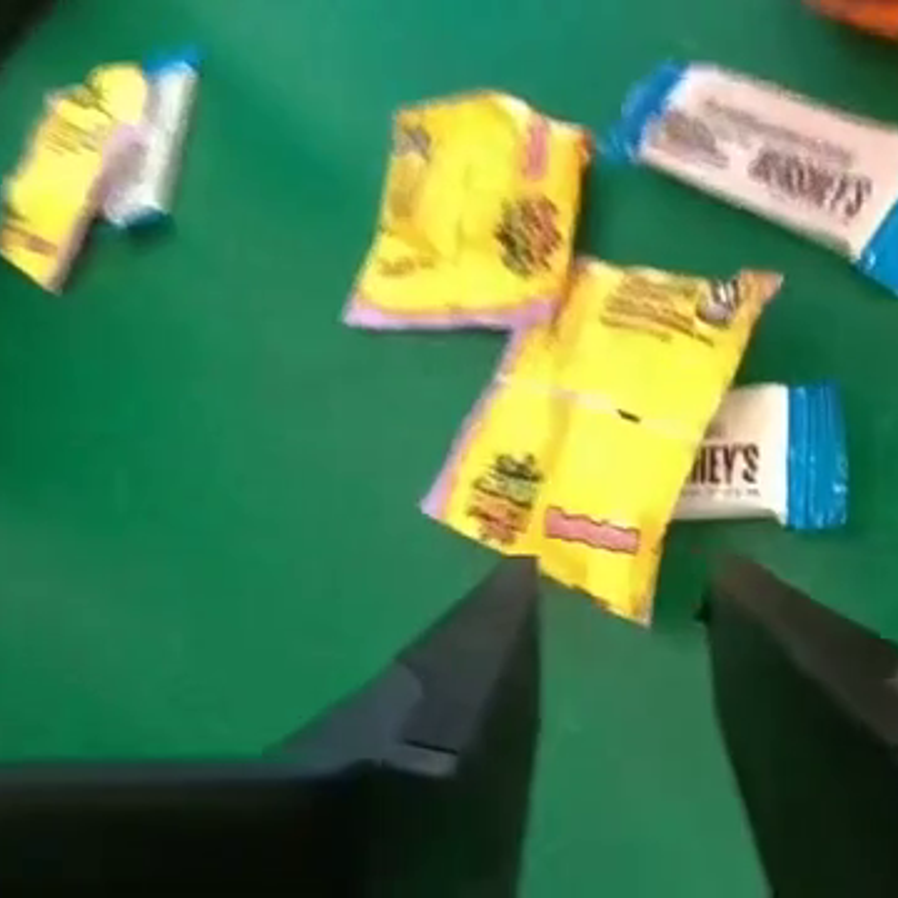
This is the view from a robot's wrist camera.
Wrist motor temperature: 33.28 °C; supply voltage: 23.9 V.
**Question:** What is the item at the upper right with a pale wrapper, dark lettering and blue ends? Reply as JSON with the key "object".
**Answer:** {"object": "wrapped candy bar"}

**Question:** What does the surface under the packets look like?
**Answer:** It is a plain green surface with no obvious pattern.

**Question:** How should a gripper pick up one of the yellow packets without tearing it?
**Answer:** Pinch it gently

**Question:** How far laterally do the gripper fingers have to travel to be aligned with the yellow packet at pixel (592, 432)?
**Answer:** 0.1 inches to the left

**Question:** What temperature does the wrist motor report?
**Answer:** 33.28 °C

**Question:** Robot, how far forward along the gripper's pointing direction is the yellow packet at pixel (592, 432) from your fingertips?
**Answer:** 3.3 inches

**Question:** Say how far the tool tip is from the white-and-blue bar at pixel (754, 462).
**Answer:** 3.1 inches

